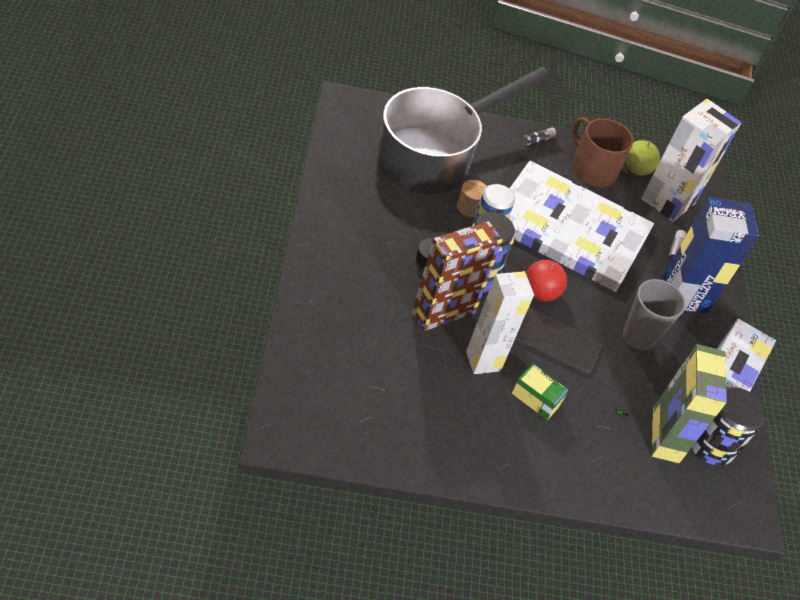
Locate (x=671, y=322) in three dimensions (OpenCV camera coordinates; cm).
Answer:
(41.7, 3.5, 157.1)

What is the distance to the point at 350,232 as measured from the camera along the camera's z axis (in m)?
1.690

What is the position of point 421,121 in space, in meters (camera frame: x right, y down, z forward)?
(0.039, -0.324, 1.856)

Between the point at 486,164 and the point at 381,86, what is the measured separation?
127.3 centimetres

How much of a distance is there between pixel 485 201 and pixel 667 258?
381 mm

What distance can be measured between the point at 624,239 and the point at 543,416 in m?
0.397

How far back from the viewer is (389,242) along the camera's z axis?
1691 millimetres

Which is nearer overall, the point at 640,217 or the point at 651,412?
the point at 651,412

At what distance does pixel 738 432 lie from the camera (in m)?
1.448

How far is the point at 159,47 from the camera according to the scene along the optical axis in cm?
298.1

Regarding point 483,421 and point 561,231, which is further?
point 561,231

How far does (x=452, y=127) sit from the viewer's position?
6.054 feet

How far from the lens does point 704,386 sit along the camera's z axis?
4.575 ft

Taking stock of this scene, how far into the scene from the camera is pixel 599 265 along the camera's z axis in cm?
170.6

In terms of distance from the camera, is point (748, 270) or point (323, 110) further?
point (748, 270)

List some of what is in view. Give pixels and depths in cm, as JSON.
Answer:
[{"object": "box", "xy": [712, 252], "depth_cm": 159.2}]

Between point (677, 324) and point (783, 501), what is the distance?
36.28 inches

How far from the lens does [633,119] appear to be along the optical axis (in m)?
3.139
